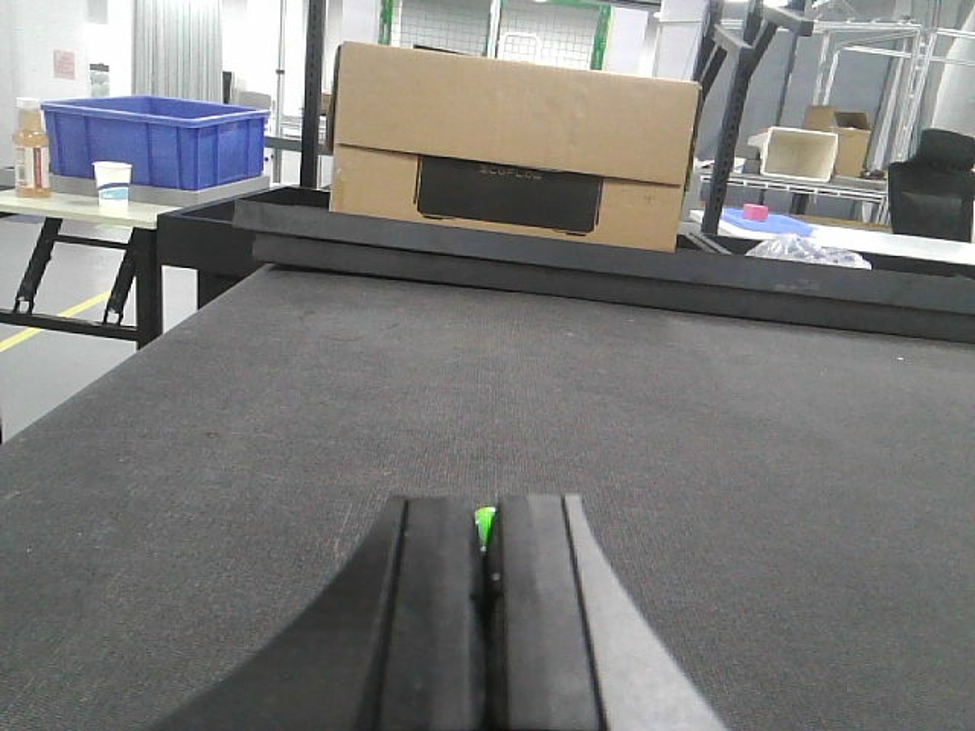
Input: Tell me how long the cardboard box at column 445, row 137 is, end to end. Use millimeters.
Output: 453
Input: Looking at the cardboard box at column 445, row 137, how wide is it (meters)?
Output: 0.208
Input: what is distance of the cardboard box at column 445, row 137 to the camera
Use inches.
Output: 37.0
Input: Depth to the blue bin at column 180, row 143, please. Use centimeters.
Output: 145.5
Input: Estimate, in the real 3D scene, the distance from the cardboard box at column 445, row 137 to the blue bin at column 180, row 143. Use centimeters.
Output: 74.4
